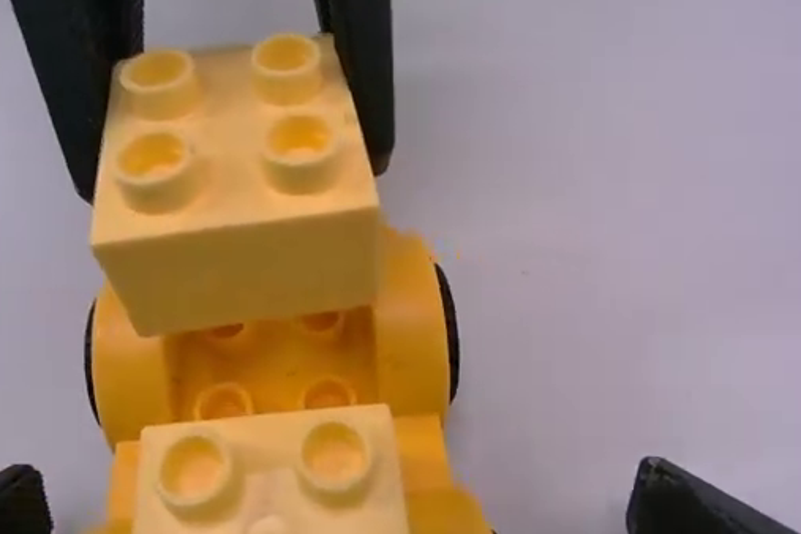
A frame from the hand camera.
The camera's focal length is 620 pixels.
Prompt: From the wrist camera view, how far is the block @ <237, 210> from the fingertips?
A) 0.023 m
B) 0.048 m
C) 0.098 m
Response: B

